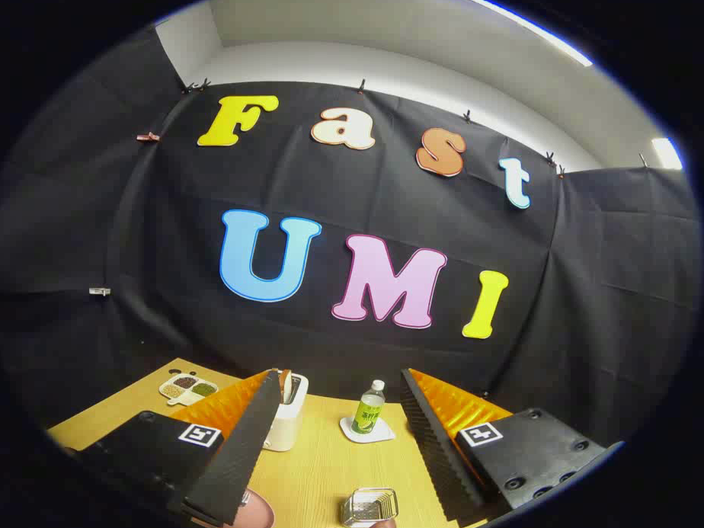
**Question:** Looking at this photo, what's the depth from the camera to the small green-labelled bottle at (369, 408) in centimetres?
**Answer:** 51.7

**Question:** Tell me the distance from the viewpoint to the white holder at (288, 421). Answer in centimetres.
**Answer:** 38.7

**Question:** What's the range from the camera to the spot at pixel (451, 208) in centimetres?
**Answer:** 83.3

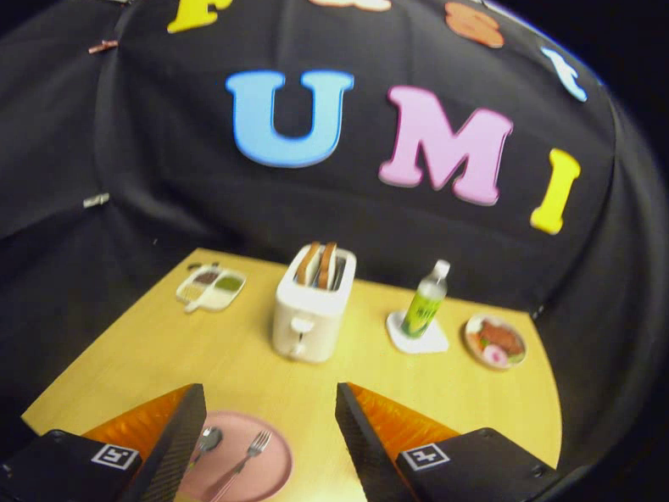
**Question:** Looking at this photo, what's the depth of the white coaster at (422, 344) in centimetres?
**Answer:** 58.6

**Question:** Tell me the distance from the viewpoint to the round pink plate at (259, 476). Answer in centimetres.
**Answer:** 25.6

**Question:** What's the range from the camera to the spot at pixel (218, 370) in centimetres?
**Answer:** 44.4

